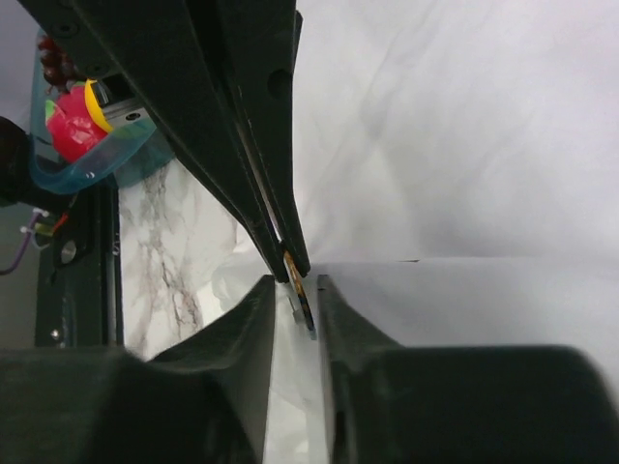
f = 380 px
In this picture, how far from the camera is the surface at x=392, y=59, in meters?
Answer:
0.318 meters
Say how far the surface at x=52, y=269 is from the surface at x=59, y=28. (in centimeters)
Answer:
49.5 centimeters
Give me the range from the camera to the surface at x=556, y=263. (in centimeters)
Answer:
22.0 centimeters
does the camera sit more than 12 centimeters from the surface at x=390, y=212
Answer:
yes
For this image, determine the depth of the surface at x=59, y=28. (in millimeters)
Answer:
92 millimeters
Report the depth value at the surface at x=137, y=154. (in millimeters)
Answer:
408 millimeters
